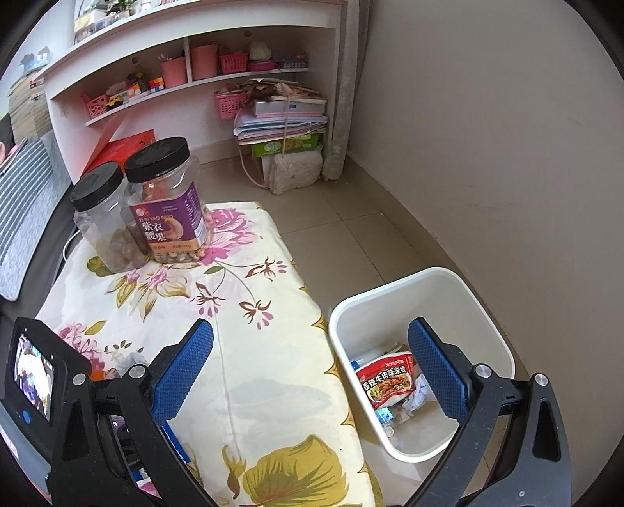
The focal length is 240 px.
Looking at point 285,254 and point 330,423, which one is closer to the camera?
point 330,423

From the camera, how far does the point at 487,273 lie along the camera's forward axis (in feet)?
1.579

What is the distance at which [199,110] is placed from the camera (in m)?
0.886

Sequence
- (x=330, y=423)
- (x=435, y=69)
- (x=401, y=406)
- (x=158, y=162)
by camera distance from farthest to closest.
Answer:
(x=435, y=69), (x=401, y=406), (x=158, y=162), (x=330, y=423)

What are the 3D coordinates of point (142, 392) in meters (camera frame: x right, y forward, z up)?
(-0.055, 0.053, -0.044)

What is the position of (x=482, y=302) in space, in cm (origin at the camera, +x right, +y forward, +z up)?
(44.0, 50.0, -12.3)

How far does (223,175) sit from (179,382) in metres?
1.066

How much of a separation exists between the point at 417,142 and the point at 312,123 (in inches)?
14.49

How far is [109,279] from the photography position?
0.294 metres

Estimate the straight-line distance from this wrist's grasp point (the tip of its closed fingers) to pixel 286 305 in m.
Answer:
0.171

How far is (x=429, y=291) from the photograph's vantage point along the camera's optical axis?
359mm

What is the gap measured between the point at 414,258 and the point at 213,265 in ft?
1.965

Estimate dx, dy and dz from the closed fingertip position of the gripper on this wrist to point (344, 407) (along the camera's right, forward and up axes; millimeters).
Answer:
(32, 83, -123)

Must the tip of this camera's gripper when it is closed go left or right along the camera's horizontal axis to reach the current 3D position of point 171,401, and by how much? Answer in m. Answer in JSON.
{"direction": "left", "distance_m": 0.051}

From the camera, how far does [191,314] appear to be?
27.1cm

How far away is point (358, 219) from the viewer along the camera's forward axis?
2.676 ft

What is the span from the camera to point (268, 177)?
88.4 centimetres

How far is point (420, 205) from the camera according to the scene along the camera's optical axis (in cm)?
66.5

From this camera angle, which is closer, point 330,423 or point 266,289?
point 330,423

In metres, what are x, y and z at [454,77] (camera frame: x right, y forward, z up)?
(0.344, 0.385, 0.430)

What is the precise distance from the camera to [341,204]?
86.2 centimetres

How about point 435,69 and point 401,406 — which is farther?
point 435,69

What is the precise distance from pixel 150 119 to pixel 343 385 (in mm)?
1235

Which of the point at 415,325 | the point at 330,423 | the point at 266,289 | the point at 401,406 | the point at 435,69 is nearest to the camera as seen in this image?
the point at 415,325

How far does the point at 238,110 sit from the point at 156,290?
2.438ft

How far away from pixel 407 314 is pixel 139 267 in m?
0.469

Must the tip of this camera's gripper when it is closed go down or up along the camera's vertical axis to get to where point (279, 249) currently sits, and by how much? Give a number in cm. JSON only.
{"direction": "up", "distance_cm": 4.5}
